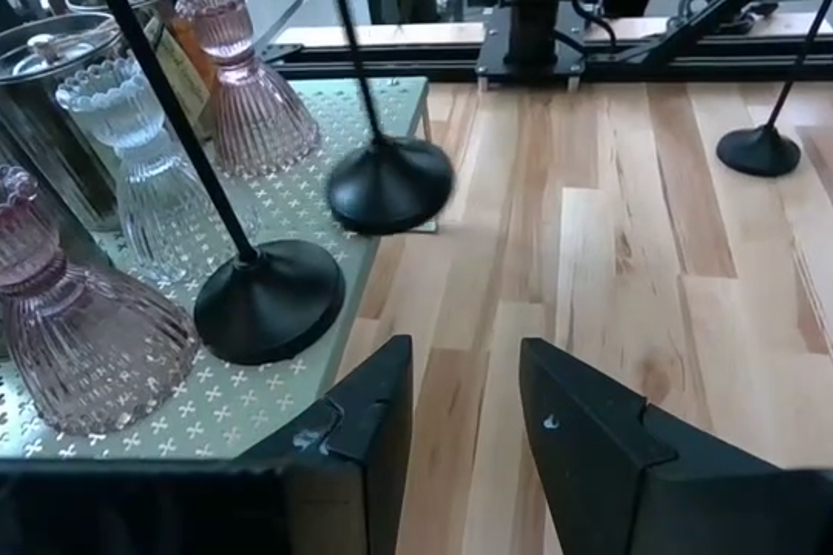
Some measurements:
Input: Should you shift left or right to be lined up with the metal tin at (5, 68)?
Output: left
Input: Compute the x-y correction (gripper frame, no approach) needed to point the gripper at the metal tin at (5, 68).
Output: Left by 205 millimeters, up by 71 millimeters.
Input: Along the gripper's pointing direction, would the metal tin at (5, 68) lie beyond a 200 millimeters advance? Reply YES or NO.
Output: NO.
